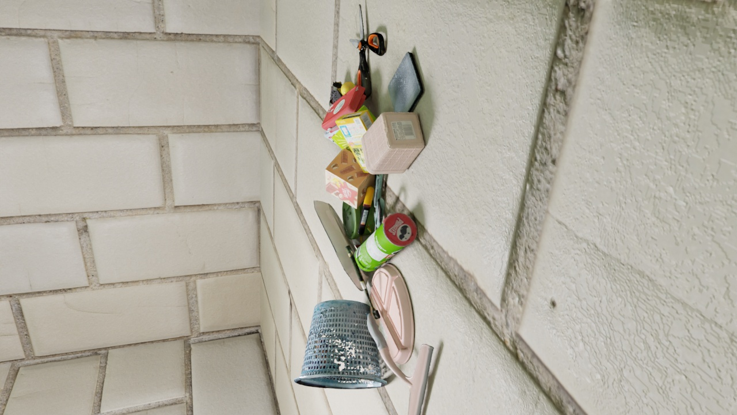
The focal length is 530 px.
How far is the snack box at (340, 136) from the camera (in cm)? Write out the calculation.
Edges: (335, 144), (371, 112)
Actual size parallel to the image plane ≈ 11.0 cm
Size in pixels = √((371 - 335)² + (144 - 112)²) = 48 px
Depth = focal length × actual size / size in pixels = 530 × 11.0 / 48 = 121.5 cm
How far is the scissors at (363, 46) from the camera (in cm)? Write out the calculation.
Edges: (358, 5), (370, 96)
Actual size parallel to the image plane ≈ 21.8 cm
Size in pixels = √((370 - 358)² + (96 - 5)²) = 92 px
Depth = focal length × actual size / size in pixels = 530 × 21.8 / 92 = 125.6 cm
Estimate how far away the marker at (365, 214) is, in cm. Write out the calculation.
Edges: (371, 186), (361, 236)
Actual size parallel to the image plane ≈ 12.1 cm
Size in pixels = √((371 - 361)² + (236 - 186)²) = 51 px
Depth = focal length × actual size / size in pixels = 530 × 12.1 / 51 = 125.7 cm
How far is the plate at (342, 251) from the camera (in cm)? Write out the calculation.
Edges: (320, 201), (365, 289)
Actual size parallel to the image plane ≈ 25.6 cm
Size in pixels = √((365 - 320)² + (289 - 201)²) = 99 px
Depth = focal length × actual size / size in pixels = 530 × 25.6 / 99 = 137.1 cm
